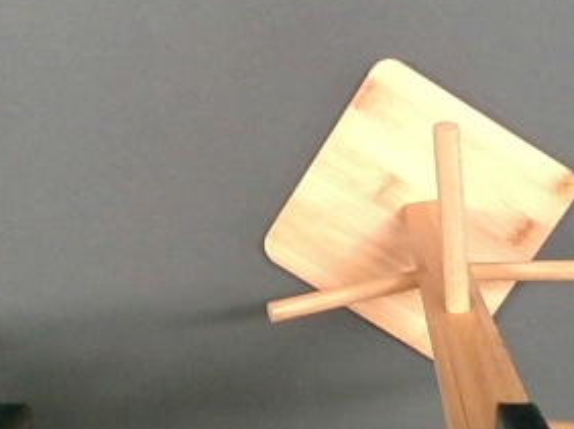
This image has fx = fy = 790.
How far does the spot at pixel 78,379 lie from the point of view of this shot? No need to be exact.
23 in
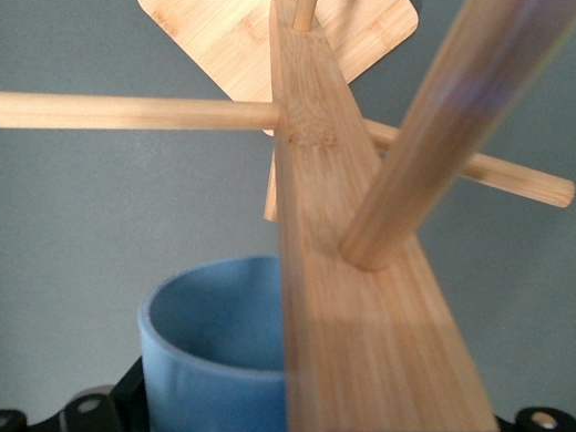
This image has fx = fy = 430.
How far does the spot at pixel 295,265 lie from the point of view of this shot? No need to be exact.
3 in
